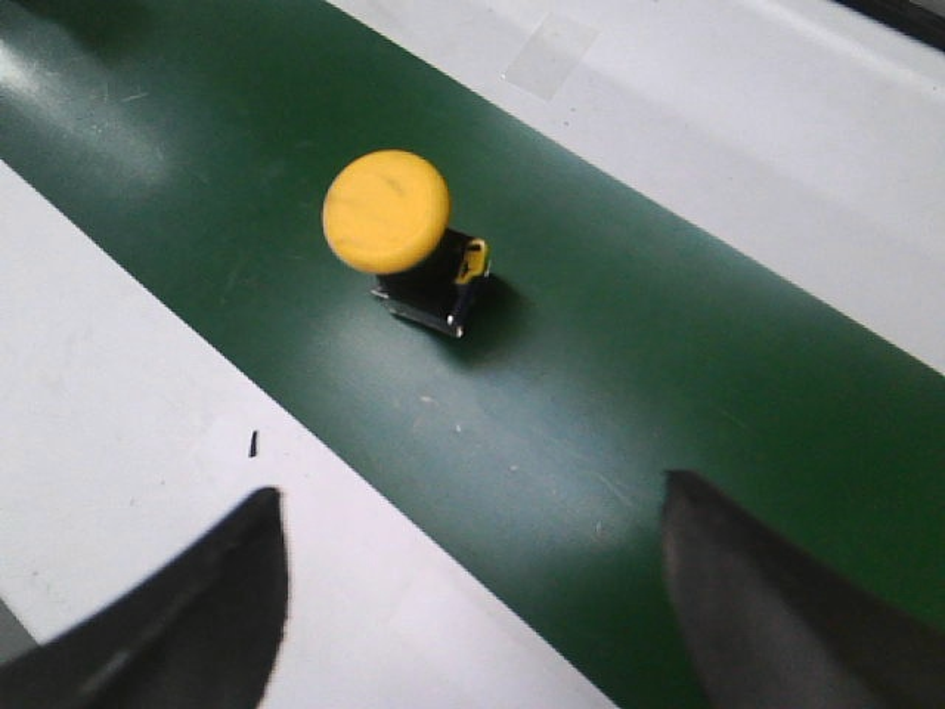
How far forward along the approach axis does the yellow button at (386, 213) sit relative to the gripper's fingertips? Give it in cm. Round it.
10
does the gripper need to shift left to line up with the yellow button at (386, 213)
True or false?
true
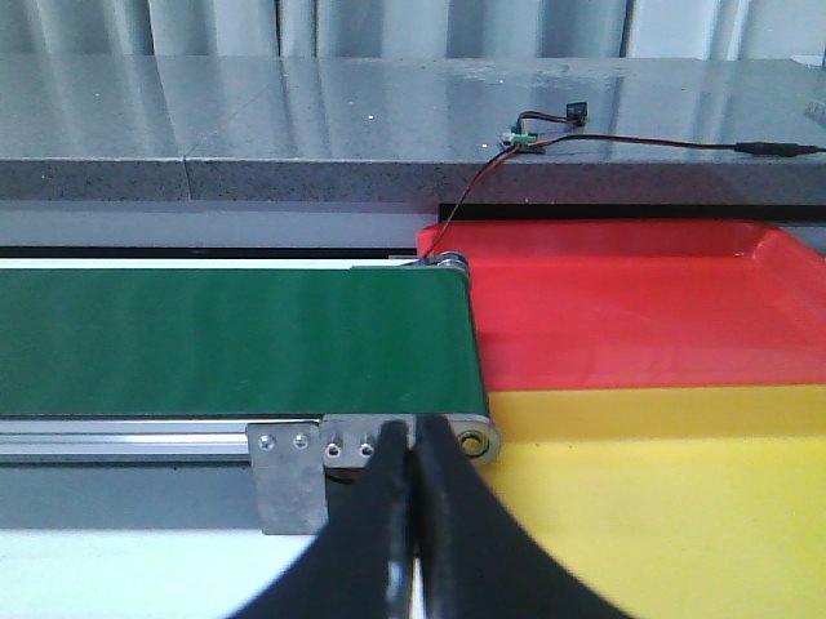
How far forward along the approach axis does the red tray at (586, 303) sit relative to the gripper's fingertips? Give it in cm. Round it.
38
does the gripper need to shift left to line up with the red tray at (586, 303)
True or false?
false
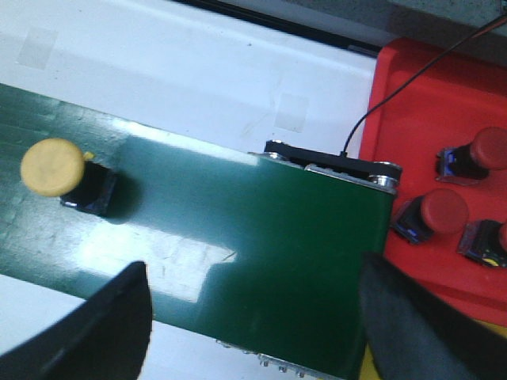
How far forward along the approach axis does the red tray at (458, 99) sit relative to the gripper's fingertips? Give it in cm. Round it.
32
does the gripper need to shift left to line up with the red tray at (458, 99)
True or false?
false
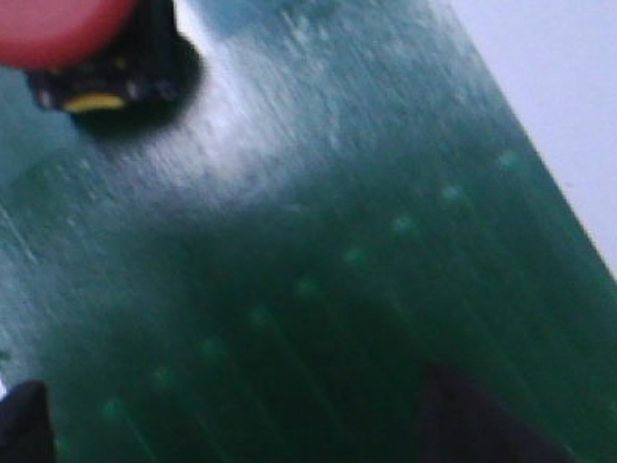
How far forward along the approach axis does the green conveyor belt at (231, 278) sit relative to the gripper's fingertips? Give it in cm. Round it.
8
